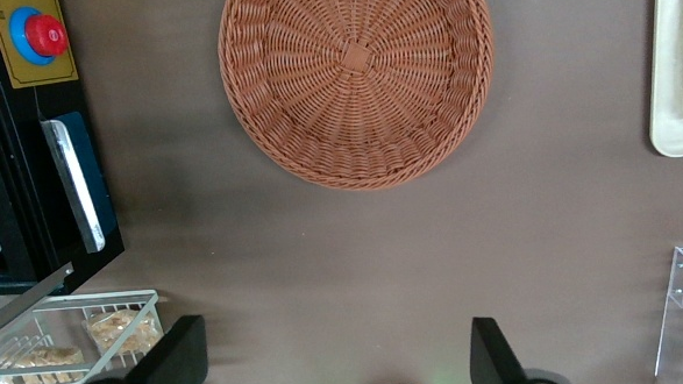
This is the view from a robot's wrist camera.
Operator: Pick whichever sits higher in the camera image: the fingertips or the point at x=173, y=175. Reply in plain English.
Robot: The point at x=173, y=175 is higher in the camera image.
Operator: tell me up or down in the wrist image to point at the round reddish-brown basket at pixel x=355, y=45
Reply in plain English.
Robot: Camera frame says up.
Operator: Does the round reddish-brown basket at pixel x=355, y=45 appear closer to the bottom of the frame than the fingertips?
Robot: No.
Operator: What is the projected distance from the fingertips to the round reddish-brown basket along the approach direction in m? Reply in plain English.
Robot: Approx. 0.377 m.
